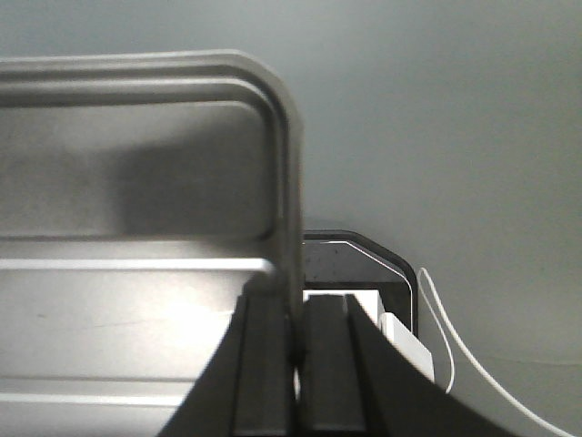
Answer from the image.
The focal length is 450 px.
The spot at <202, 75> has a depth from the camera of 125mm.
The depth of the spot at <223, 70> is 126mm.
The spot at <264, 235> sits 135mm from the camera.
The spot at <316, 420> is at a depth of 86mm.
distance from the spot at <316, 420> to the spot at <223, 70> is roughly 92mm
The 3D distance between the spot at <348, 144> and the spot at <264, 235> comes to 823mm.
The spot at <348, 144> lies at roughly 936mm from the camera.
